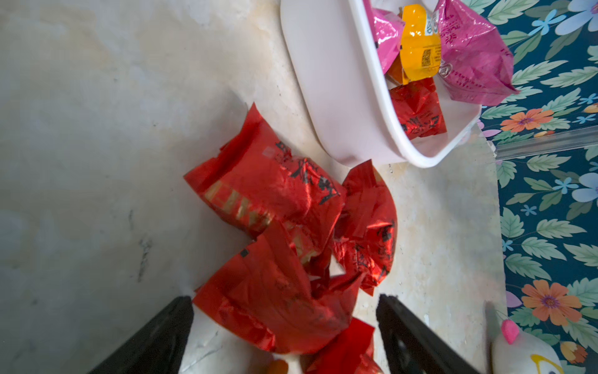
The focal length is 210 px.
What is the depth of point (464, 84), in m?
0.213
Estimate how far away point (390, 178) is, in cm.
23.4
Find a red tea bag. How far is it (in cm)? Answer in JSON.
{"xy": [414, 98], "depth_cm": 18.8}
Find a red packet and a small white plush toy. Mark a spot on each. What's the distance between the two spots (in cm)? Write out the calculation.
Red packet: at (258, 298), depth ~ 9.6 cm
Small white plush toy: at (522, 355), depth ~ 33.6 cm
Offset across the image ~ 44.0 cm
Depth offset = 33.6 - 9.6 = 24.0 cm
Distance = sqrt(offset across the image**2 + depth offset**2) = sqrt(44.0**2 + 24.0**2) = 50.1 cm
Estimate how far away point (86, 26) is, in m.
0.091
